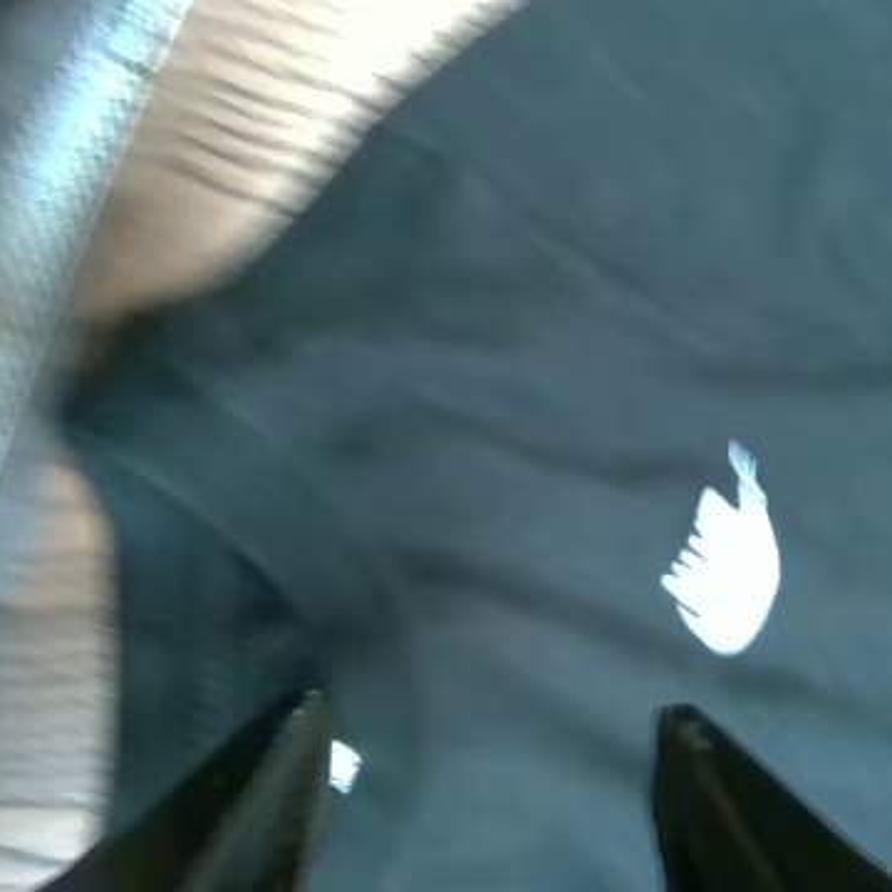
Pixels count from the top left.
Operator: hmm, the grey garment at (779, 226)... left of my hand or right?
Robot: That's right.
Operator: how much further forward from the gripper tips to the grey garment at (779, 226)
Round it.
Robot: The grey garment at (779, 226) is 0.12 m ahead.
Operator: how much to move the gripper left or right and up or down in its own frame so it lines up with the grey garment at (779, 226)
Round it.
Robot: It's 0.07 m right and 0.04 m up in the gripper's frame.
